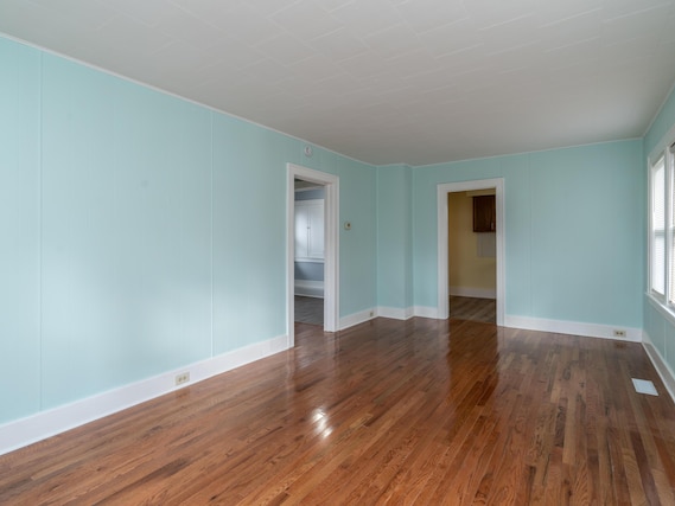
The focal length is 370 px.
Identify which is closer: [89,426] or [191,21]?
[191,21]

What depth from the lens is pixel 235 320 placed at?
12.4ft

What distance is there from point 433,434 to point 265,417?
118 cm

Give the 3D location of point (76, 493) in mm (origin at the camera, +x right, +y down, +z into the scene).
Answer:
(-1306, 1209, 1930)

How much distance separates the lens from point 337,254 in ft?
17.2

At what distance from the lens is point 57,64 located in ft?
8.39

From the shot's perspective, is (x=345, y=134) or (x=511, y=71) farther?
(x=345, y=134)

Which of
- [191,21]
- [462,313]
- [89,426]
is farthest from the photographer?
[462,313]

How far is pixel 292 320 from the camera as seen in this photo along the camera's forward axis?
14.6ft

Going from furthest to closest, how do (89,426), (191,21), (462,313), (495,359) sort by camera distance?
1. (462,313)
2. (495,359)
3. (89,426)
4. (191,21)

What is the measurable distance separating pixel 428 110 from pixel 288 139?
1672 millimetres

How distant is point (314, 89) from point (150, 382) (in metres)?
2.72

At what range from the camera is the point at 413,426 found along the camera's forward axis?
255 centimetres

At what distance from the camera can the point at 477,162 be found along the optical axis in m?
5.58

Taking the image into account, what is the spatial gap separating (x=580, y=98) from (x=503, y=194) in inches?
88.1

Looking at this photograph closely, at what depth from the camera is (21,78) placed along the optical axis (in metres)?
2.40

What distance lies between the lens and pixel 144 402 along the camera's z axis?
2987 millimetres

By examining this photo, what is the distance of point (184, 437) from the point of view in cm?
246

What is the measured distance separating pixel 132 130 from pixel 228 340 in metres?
2.02

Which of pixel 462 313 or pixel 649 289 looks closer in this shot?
pixel 649 289

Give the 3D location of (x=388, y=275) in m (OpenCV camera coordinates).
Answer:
(0.85, 0.37, 6.13)

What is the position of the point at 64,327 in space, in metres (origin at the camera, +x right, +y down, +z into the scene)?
(-1.83, 0.50, 2.59)

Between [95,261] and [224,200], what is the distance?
1.25m
